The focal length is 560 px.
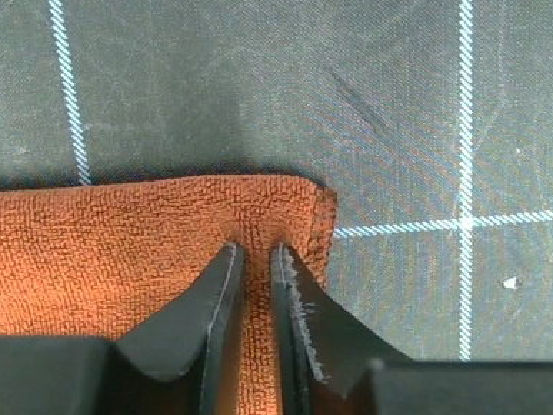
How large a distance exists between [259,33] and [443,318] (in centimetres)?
9.6

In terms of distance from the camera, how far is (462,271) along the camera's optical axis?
0.529ft

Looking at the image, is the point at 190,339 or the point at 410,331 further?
the point at 410,331

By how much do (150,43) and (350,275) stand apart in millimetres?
84

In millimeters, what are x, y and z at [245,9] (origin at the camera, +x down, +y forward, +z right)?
(-50, 141, -8)

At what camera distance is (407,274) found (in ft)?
0.529

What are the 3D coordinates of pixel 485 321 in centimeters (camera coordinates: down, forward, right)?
(3.3, 16.6, 6.1)

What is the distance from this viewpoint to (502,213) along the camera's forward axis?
0.514 ft

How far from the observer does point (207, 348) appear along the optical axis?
0.273 feet

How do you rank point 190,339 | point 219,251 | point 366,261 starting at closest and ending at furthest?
point 190,339, point 219,251, point 366,261

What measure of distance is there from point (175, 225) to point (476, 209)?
3.26 inches

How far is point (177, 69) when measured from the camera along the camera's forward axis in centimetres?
14.5

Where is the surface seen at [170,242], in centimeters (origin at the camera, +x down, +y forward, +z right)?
(0.9, 14.7, -2.8)

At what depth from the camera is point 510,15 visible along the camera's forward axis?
0.467 ft

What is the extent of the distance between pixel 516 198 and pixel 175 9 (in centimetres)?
10.5

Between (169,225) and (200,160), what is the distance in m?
0.020

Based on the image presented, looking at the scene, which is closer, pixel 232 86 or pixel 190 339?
pixel 190 339

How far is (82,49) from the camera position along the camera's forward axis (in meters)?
0.144

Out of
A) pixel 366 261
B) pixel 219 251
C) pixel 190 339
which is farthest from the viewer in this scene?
pixel 366 261

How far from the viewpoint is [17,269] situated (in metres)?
0.147

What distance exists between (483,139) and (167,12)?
9.0 centimetres

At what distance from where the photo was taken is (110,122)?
14.9 centimetres
